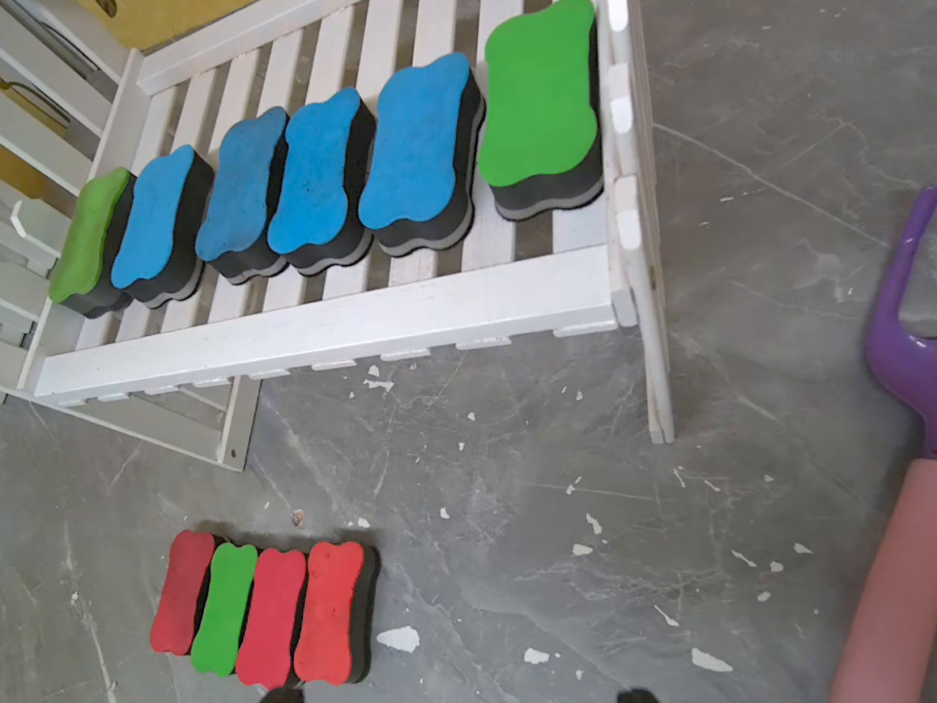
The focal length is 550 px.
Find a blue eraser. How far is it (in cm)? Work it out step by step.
Pixel: (315, 229)
Edges: (317, 270), (325, 101)
Size in the image = √((325 - 317)² + (270 - 101)²) = 169 px
Physical size ≈ 7.0 cm
Depth = focal length × physical size / size in the image = 550 × 7.0 / 169 = 22.8 cm
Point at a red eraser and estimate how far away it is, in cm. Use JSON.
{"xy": [283, 567], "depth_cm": 32.5}
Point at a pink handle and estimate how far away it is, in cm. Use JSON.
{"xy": [882, 671], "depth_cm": 20.3}
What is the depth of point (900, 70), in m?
0.295
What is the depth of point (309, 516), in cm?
35.3
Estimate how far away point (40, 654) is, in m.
0.412
